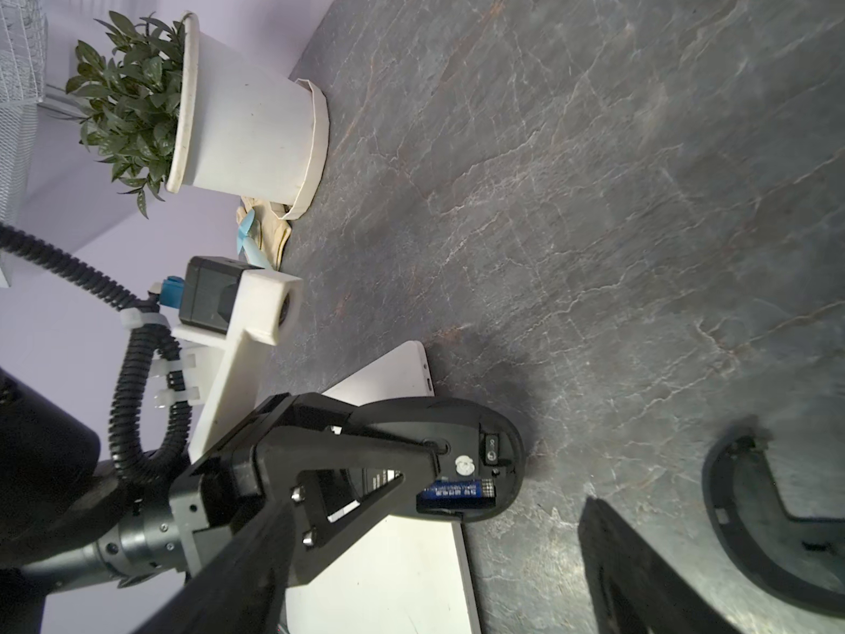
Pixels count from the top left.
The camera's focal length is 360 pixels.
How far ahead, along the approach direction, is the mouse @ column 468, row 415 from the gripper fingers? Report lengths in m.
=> 0.075m
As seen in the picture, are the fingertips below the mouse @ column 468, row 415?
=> yes
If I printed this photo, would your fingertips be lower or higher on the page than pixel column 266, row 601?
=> higher
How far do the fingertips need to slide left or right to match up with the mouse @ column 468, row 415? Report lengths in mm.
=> 15mm to the right
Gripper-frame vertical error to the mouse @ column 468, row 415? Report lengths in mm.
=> 31mm down
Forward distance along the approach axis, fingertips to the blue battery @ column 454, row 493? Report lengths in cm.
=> 6.4cm
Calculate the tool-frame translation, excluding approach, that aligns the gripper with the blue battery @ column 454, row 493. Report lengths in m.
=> 0.009m to the right and 0.068m down
